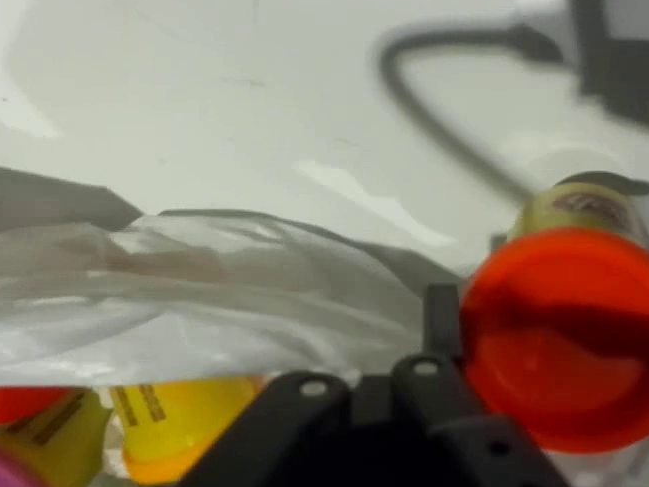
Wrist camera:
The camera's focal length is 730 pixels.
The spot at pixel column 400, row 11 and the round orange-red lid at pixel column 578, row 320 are 10.8 centimetres apart.
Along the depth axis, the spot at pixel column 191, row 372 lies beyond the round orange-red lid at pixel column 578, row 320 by 4.1 centimetres.
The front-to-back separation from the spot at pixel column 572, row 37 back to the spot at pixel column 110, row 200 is 7.7 centimetres.
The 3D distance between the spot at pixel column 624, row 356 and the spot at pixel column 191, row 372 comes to 10.2 centimetres.
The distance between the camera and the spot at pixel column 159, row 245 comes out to 24.8 centimetres.
